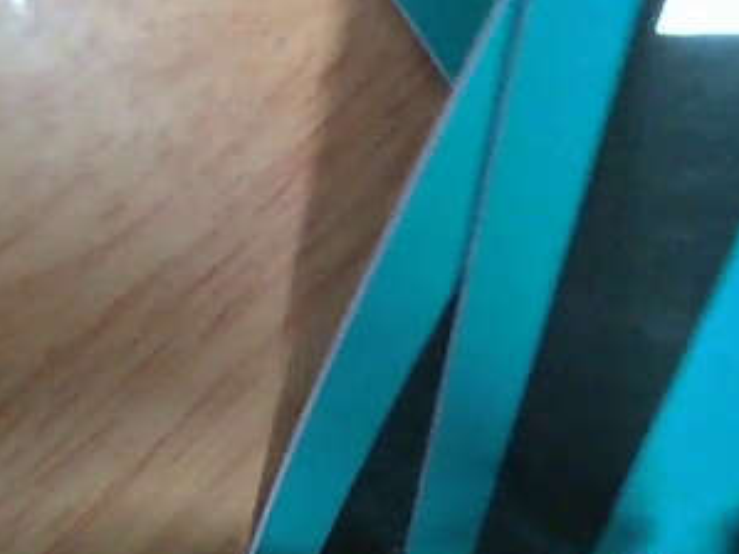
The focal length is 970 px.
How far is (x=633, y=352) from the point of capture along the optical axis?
0.08 meters

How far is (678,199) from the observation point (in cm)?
7.0

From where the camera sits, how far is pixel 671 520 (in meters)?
0.09

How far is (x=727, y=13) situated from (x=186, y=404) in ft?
0.15

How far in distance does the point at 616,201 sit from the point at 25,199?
4.0 cm

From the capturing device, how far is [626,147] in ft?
0.22

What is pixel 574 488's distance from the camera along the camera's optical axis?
0.09 metres

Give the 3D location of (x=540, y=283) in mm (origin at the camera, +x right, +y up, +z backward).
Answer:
(13, 0, -74)

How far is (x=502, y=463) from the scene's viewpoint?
0.09 meters

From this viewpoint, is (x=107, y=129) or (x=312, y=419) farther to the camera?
(x=312, y=419)

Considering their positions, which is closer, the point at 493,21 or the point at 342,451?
the point at 493,21

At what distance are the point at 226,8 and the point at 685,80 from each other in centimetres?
3.1

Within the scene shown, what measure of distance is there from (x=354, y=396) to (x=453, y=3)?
0.104ft

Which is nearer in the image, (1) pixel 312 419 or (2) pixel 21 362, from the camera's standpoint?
(2) pixel 21 362

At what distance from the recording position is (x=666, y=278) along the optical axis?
0.244 feet

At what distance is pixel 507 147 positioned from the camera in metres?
0.07

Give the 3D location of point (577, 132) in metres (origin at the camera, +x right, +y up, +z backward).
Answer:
(0.015, 0.010, -0.066)

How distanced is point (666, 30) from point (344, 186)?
2.4 centimetres

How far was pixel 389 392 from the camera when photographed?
79 millimetres

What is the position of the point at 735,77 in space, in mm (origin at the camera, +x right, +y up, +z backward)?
(25, 14, -64)

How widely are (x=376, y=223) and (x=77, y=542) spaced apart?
30 mm
